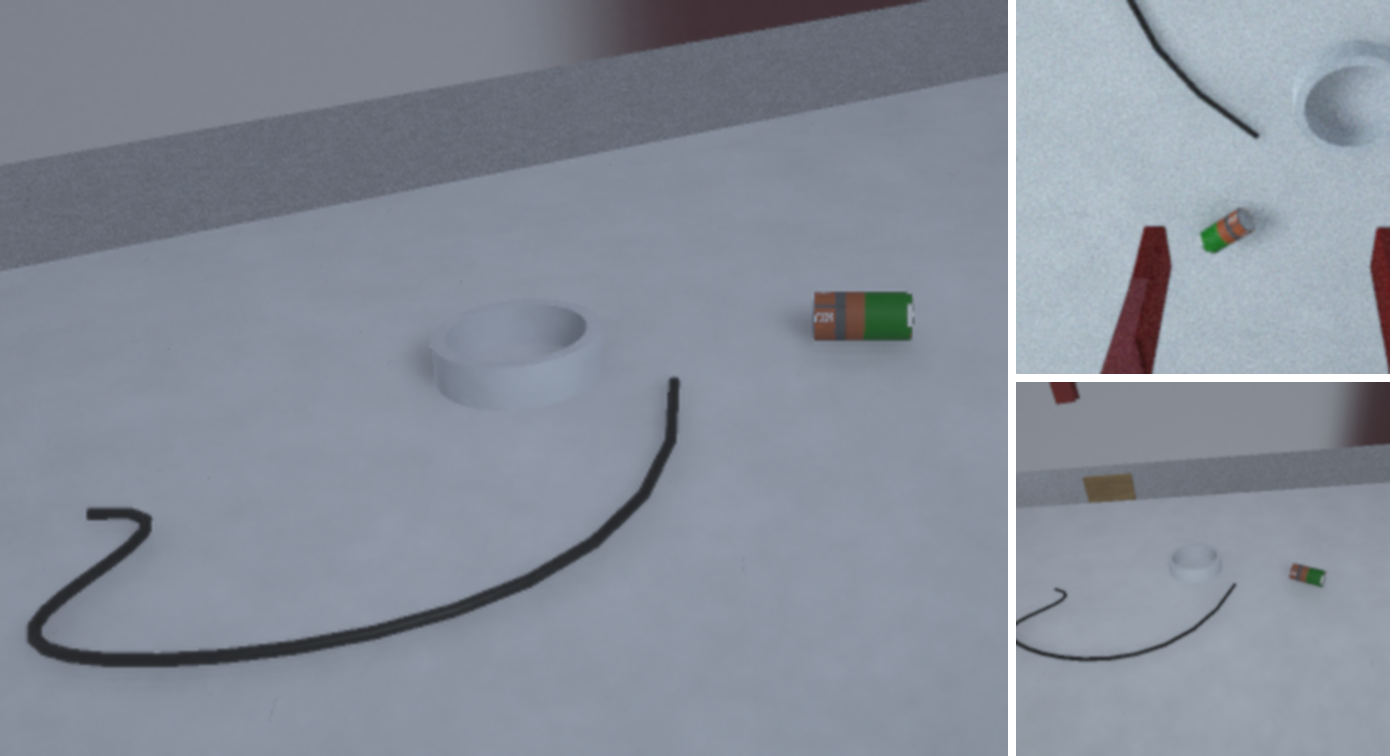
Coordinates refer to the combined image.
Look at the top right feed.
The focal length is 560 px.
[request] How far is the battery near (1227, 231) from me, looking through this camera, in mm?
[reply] 521 millimetres
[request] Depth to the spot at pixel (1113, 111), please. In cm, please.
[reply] 46.6 centimetres
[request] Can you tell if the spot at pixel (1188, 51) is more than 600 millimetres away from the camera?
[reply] no
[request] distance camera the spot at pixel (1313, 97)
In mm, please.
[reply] 439 millimetres
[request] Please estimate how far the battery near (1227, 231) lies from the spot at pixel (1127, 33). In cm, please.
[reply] 20.4 centimetres
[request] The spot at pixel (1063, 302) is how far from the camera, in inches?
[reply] 25.9 inches
